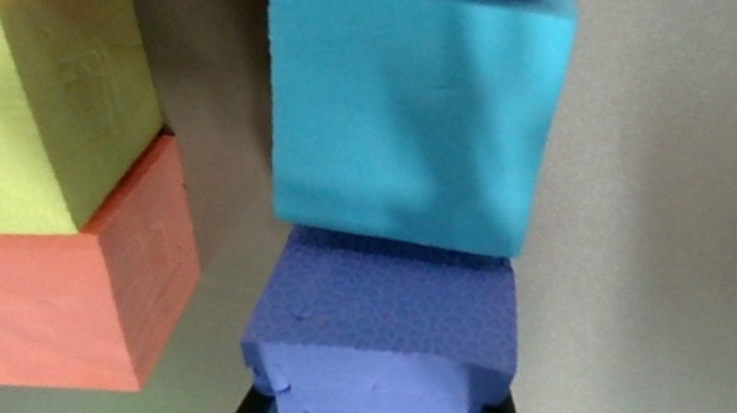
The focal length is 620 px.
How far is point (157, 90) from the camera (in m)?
0.204
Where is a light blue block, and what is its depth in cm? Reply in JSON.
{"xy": [420, 77], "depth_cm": 12.8}
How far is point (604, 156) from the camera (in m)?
0.194
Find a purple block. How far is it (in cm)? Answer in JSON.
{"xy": [380, 341], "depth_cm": 13.3}
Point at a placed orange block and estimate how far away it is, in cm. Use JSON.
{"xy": [74, 309], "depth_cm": 17.7}
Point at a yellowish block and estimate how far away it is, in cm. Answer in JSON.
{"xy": [31, 104], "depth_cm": 14.0}
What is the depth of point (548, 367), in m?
0.246
